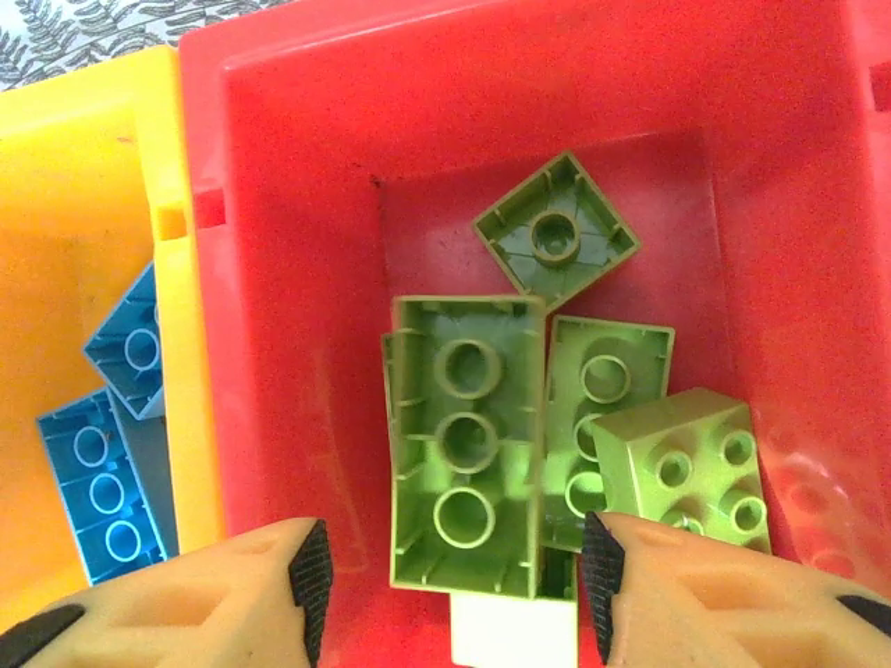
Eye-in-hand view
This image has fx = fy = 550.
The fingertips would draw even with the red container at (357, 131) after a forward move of 68 millimetres.
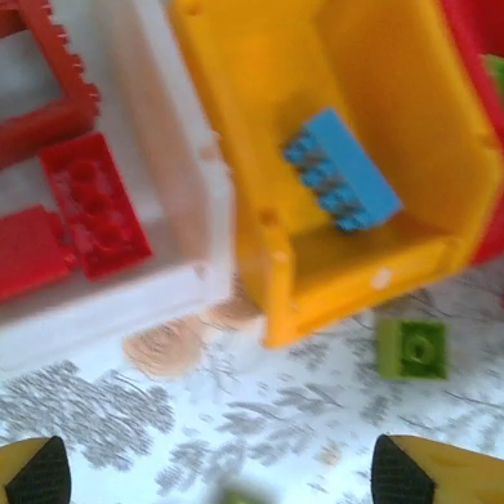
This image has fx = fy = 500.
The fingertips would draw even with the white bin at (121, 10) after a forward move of 166 millimetres.
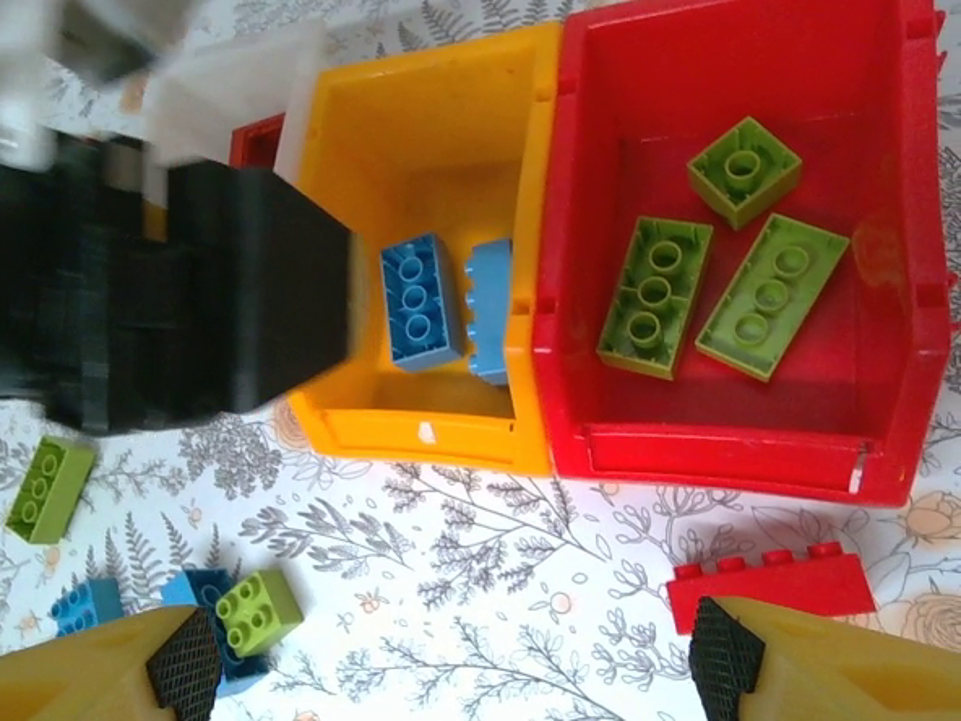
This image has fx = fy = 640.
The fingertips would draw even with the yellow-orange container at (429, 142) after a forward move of 278 millimetres.
